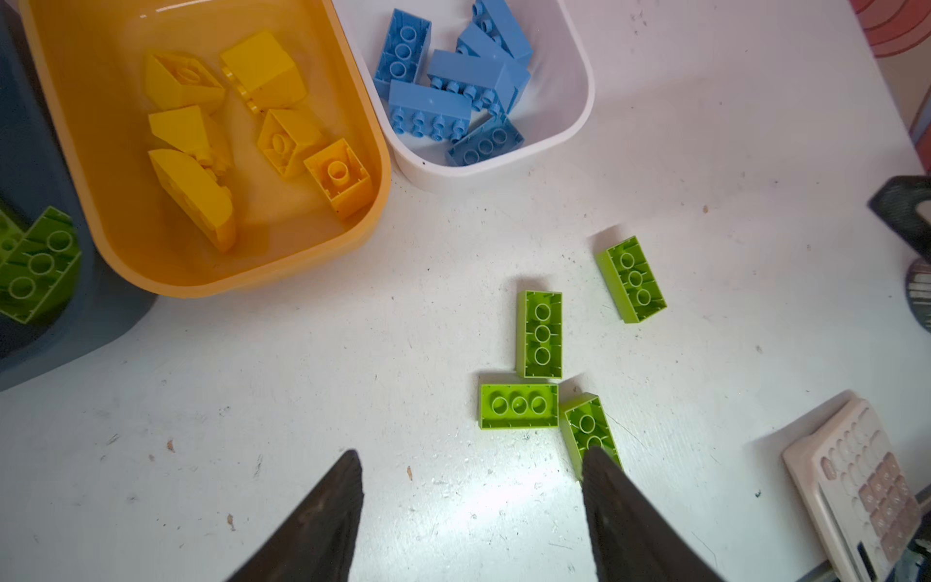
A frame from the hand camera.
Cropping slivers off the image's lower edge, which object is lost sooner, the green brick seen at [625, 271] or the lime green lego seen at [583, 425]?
the lime green lego
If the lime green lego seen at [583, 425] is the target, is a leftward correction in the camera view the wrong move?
yes
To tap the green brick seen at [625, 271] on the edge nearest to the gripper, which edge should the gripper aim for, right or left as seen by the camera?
left
